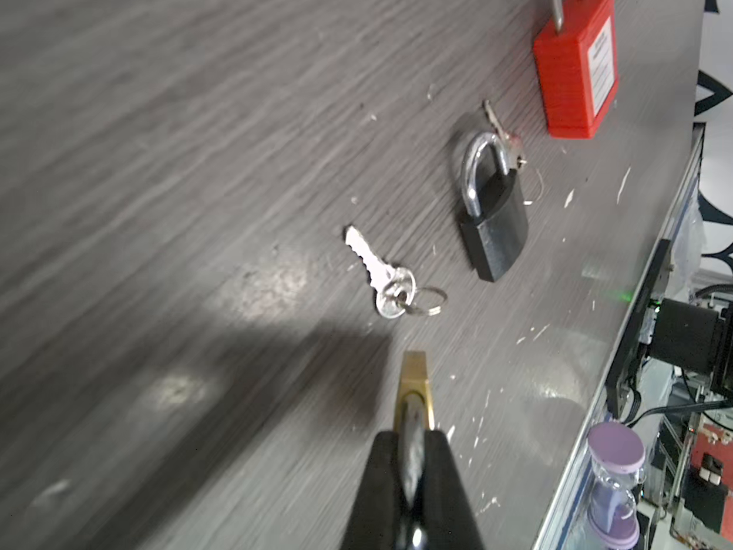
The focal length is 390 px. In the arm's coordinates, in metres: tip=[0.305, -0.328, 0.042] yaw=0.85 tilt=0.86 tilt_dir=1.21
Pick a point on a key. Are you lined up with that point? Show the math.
Key: at (390, 281)
Spot straight below the gripper: (333, 410)
Offset right in the image ≈ 0.020 m
Offset up in the image ≈ 0.031 m
Image right, in the arm's axes = (cos(yaw), sin(yaw)) = (cos(0.85), sin(0.85)) = (0.660, 0.751)
Image up, in the arm's axes = (-sin(yaw), cos(yaw)) = (-0.751, 0.660)
Move = offset right × image right + offset up × image up = 0.020 × (0.660, 0.751) + 0.031 × (-0.751, 0.660) = (-0.010, 0.035) m
Goal = tip + move = (0.305, -0.328) + (-0.010, 0.035) = (0.295, -0.293) m
Length of the move = √((-0.010)² + 0.035²) = 0.036 m
Lined up (within 0.02 m)? 0.036 ≥ 0.02, so no
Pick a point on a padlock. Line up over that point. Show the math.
Padlock: at (493, 227)
Spot straight below the gripper: (333, 410)
Offset right in the image ≈ 0.061 m
Offset up in the image ≈ 0.043 m
Image right, in the arm's axes = (cos(yaw), sin(yaw)) = (cos(0.85), sin(0.85)) = (0.660, 0.751)
Image up, in the arm's axes = (-sin(yaw), cos(yaw)) = (-0.751, 0.660)
Move = offset right × image right + offset up × image up = 0.061 × (0.660, 0.751) + 0.043 × (-0.751, 0.660) = (0.008, 0.074) m
Goal = tip + move = (0.305, -0.328) + (0.008, 0.074) = (0.313, -0.254) m
Length of the move = √(0.008² + 0.074²) = 0.074 m
Lined up before the move (within 0.02 m)? 0.074 ≥ 0.02, so no
